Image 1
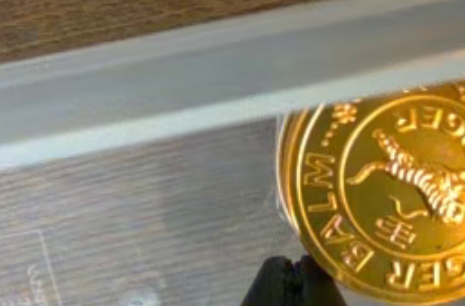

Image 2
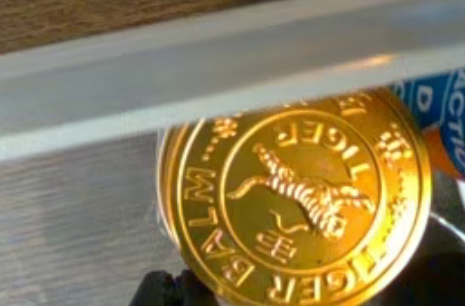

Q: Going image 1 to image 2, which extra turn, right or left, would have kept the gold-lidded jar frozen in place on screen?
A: left
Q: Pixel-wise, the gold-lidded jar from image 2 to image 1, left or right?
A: right
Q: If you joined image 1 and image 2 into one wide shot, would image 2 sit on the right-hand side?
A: yes
